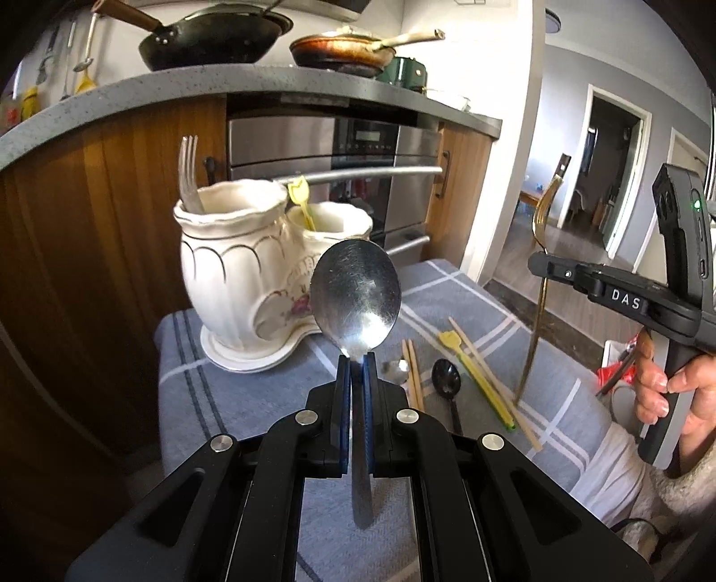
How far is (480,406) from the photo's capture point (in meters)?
0.231

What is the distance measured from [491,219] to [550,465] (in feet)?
3.643

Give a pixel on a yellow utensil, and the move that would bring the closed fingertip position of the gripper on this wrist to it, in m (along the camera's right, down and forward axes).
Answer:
(474, 376), offset (0.119, 0.047, 0.125)

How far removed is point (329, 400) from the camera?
8.7cm

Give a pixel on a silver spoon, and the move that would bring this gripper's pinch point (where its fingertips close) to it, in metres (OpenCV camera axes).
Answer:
[355,293], offset (-0.001, -0.036, -0.006)

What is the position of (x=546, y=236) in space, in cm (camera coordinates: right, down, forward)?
(200.5, -63.7, 239.8)

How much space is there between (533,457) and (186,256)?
0.329 metres

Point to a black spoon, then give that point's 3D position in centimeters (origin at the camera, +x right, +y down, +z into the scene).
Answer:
(447, 384), at (8.5, 8.4, 24.2)

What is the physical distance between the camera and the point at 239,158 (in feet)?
1.177

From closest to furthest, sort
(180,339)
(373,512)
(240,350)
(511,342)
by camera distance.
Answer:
1. (373,512)
2. (240,350)
3. (180,339)
4. (511,342)

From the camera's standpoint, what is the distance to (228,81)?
253 millimetres

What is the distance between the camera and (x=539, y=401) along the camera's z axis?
0.233 meters

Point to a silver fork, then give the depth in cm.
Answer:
(189, 175), 16.4 cm

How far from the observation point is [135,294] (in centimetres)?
33.0

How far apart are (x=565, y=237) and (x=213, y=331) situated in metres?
3.540

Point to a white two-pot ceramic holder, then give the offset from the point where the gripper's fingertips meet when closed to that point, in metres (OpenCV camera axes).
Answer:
(251, 278), offset (-0.071, -0.046, 0.043)

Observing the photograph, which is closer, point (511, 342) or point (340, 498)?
point (340, 498)

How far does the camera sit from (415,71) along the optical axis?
886 millimetres

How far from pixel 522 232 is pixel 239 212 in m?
2.794

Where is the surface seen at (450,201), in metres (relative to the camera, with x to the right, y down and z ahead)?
(0.327, -0.333, 0.895)

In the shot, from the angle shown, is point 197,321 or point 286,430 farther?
point 197,321

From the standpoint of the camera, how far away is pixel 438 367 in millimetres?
256

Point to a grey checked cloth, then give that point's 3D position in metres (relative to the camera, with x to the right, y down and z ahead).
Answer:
(251, 403), at (-0.093, 0.093, 0.214)
